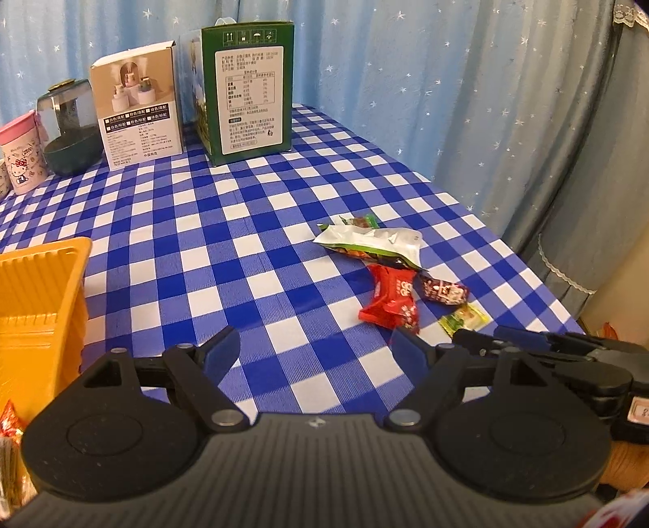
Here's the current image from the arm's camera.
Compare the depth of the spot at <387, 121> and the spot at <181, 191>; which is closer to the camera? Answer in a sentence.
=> The spot at <181, 191> is closest.
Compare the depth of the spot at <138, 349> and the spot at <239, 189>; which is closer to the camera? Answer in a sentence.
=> The spot at <138, 349> is closest.
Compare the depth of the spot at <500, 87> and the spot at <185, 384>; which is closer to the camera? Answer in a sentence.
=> The spot at <185, 384> is closest.
